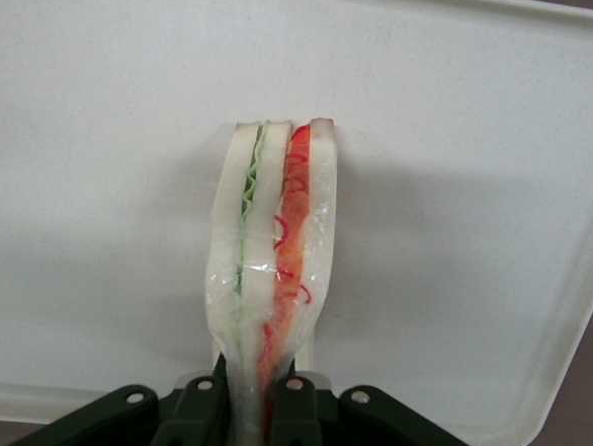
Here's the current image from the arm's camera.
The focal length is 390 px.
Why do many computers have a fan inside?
The fan moves air over the hot parts so they don't overheat.
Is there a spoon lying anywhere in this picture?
No, there's no spoon.
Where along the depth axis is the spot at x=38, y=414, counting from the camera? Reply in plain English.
Looks like 24.4 centimetres.
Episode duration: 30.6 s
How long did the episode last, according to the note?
30.6 s
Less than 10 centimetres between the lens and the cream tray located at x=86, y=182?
no
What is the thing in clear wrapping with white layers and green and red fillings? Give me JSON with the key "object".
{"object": "sandwich"}
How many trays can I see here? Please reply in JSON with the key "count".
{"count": 1}
